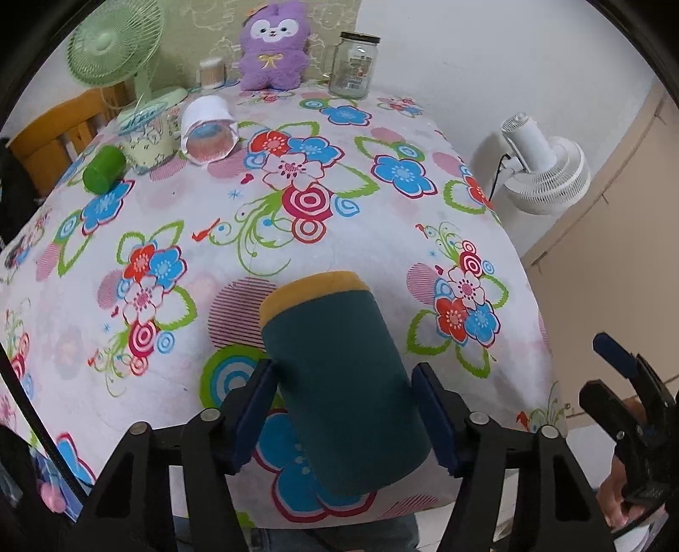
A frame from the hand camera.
The nearer to the camera, of the dark teal cup @ (335, 382) and the surface at (142, 289), is the dark teal cup @ (335, 382).
In this image, the depth of the surface at (425, 454) is roughly 4 inches.
The z-distance from the camera to the patterned cup @ (149, 147) is 8 inches.
Comparing the surface at (382, 464) and the surface at (124, 250), the more distant object is the surface at (124, 250).
Between the surface at (327, 294) and the surface at (288, 144), the nearer to the camera turns out to be the surface at (327, 294).
